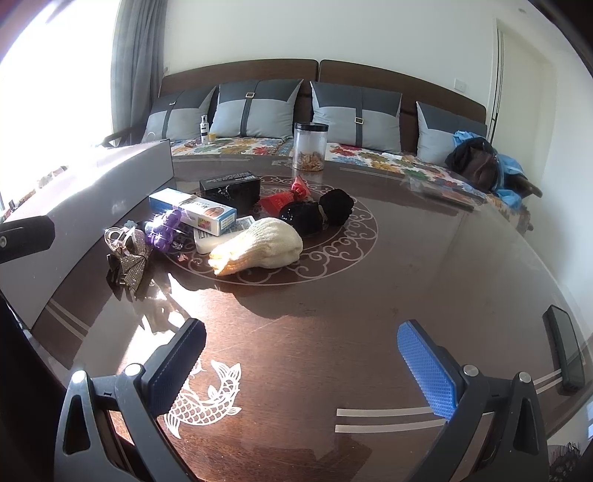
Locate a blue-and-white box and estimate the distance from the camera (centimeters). (192, 209), 26.4 cm
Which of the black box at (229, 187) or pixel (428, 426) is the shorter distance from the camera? Pixel (428, 426).
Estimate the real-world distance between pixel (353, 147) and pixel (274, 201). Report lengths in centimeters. 106.1 cm.
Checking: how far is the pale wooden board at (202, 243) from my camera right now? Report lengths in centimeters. I don't see a pale wooden board.
